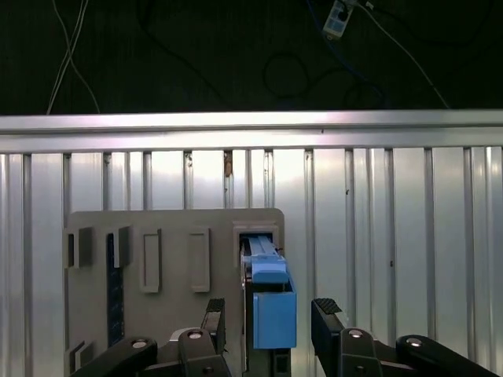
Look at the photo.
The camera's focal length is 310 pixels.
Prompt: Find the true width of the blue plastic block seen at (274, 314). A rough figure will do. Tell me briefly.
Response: My estimate is 2 cm.

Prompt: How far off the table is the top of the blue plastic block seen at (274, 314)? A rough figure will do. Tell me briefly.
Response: Its top is 16 cm up.

